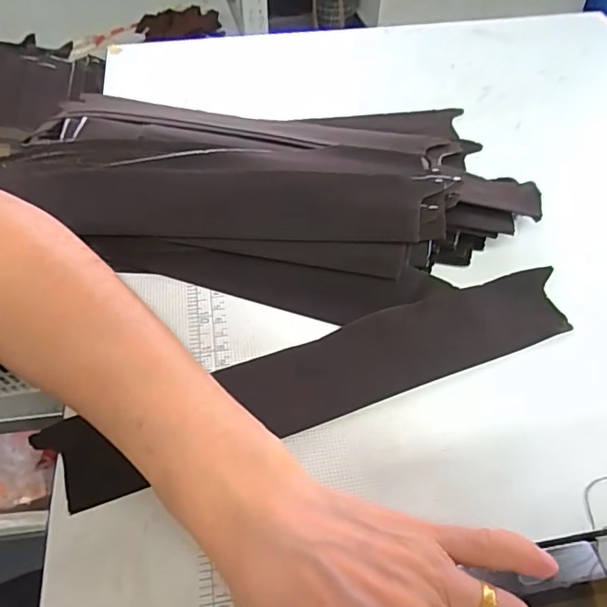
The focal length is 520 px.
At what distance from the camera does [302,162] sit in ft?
1.158

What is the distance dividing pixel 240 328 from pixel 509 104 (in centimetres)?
33.0

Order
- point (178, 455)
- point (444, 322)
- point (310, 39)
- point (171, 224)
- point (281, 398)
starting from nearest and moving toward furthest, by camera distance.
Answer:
point (178, 455), point (281, 398), point (444, 322), point (171, 224), point (310, 39)

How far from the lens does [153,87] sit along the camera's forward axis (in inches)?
22.30

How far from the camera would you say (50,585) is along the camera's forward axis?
0.223 meters

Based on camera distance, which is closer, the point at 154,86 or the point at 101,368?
the point at 101,368

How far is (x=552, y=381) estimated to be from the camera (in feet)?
0.939

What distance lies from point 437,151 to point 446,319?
0.527 ft

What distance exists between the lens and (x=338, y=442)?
0.861 ft

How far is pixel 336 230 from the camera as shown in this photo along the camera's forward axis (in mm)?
323

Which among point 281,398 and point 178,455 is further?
point 281,398

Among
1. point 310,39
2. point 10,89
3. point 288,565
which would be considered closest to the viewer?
point 288,565

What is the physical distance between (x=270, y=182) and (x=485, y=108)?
0.760 ft

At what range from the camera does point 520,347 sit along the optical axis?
0.299 metres

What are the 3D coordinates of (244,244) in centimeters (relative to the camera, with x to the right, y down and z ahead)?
(-3.8, -3.7, 32.8)

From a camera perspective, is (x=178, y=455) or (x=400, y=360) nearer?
(x=178, y=455)

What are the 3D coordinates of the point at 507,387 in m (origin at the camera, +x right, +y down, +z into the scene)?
(0.111, 0.046, 0.283)

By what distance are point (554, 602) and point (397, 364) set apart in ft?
0.416

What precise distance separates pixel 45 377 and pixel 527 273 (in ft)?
0.927

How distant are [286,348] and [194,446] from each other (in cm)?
10.6

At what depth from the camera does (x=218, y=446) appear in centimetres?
20.5

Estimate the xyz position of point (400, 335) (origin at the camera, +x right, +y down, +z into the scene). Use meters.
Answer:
(0.056, 0.018, 0.299)

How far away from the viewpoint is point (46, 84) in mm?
675
